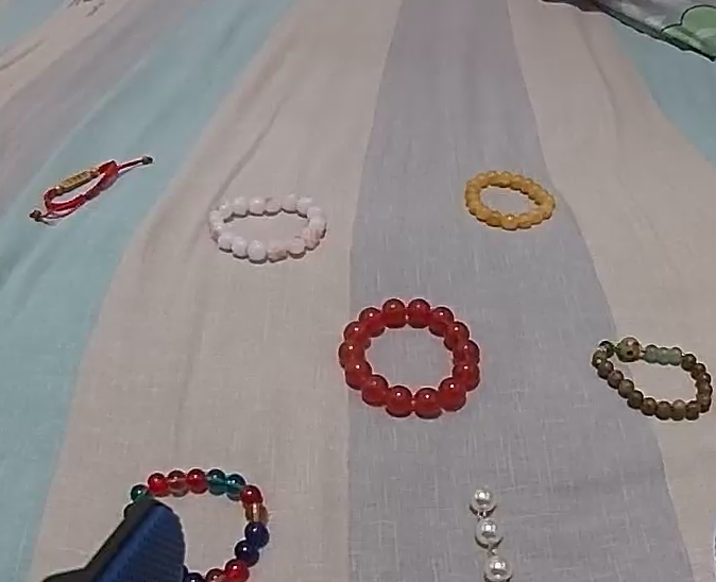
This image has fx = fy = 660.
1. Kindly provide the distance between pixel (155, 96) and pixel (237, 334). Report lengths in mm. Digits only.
381
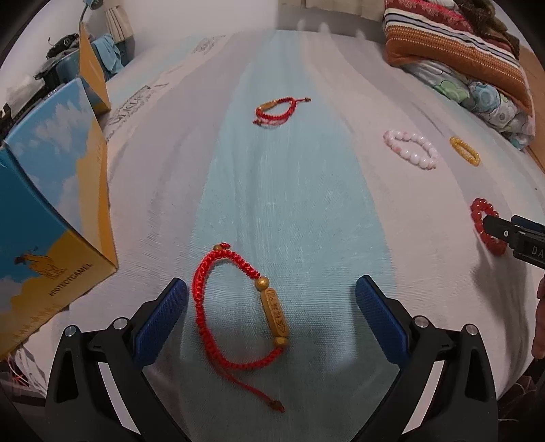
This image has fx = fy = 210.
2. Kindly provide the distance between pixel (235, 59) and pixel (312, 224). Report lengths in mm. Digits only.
558
